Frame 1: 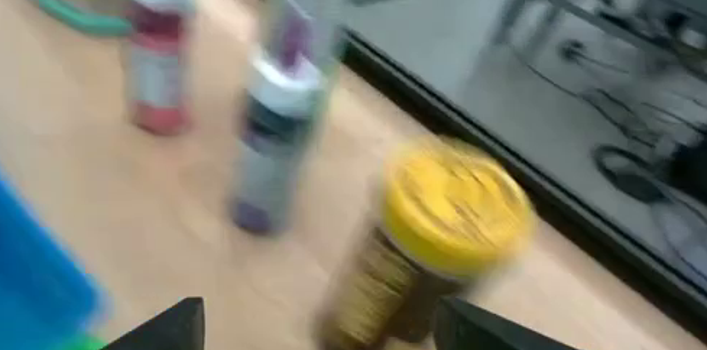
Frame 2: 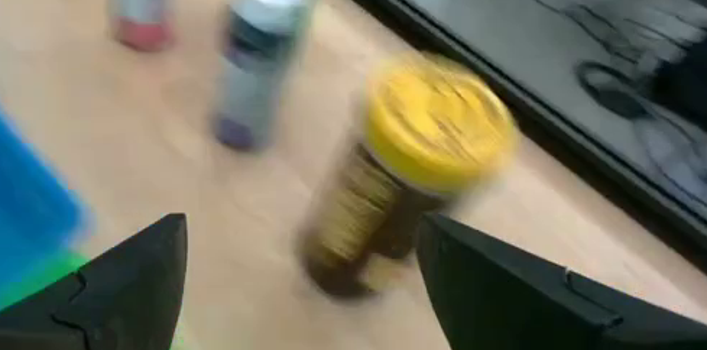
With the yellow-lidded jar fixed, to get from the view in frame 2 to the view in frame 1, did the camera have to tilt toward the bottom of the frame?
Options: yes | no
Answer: no
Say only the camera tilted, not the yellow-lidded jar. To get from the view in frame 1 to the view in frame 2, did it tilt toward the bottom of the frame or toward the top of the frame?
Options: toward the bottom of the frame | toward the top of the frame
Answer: toward the bottom of the frame
